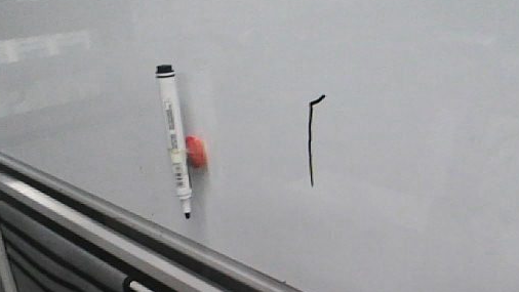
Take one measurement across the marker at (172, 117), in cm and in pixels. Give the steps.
Physical size ≈ 14.2 cm
Edges: (164, 64), (187, 217)
Size in the image = √((187 - 164)² + (217 - 64)²) = 155 px
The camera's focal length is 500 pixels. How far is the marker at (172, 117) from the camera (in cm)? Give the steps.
Depth = focal length · physical size / size in the image = 500 · 14.2 / 155 = 45.8 cm
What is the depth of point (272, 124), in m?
0.377
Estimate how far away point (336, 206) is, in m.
0.364
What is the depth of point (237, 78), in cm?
38.4
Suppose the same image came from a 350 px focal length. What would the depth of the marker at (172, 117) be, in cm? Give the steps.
Depth = focal length · physical size / size in the image = 350 · 14.2 / 155 = 32.1 cm
